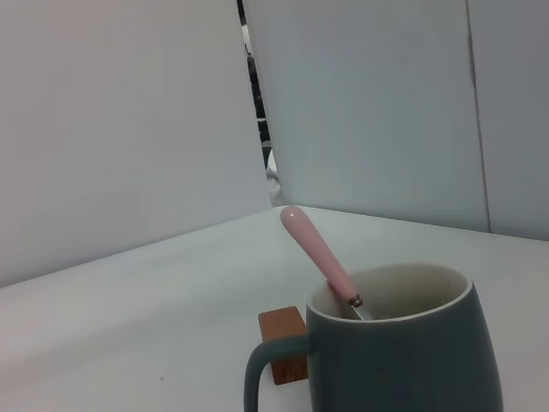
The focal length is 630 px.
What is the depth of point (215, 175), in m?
0.949
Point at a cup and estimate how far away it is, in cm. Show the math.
Pixel: (405, 382)
Opposite edges: (246, 374), (498, 374)
Apparent span = 498 - 246 = 252 px
Physical span ~ 11.9 cm
Depth = focal length * physical span / apparent span = 630 * 11.9 / 252 = 29.8 cm
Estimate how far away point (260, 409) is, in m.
0.397
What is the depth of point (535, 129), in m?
0.608
